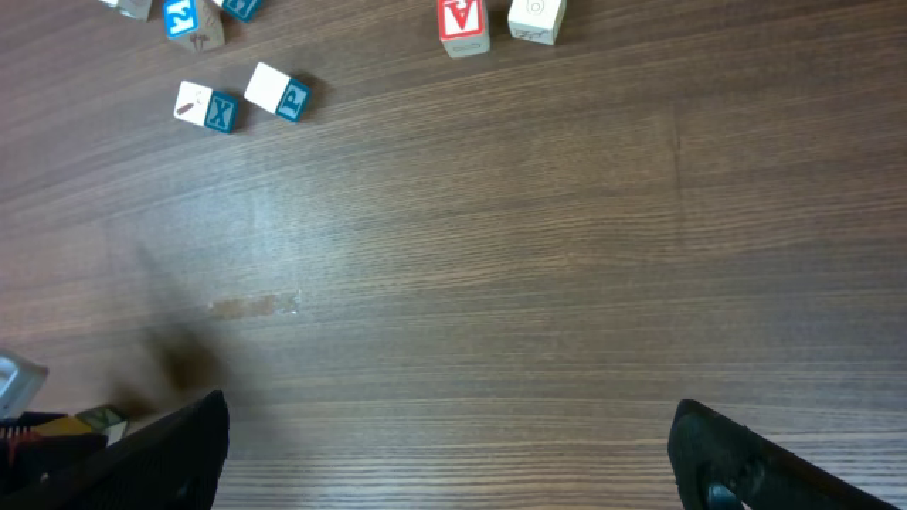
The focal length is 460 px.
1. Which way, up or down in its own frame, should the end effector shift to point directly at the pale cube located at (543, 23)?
up
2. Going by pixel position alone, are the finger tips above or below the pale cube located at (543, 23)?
below
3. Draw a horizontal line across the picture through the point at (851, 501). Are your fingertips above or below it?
above
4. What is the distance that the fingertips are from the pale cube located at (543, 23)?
27.9 centimeters
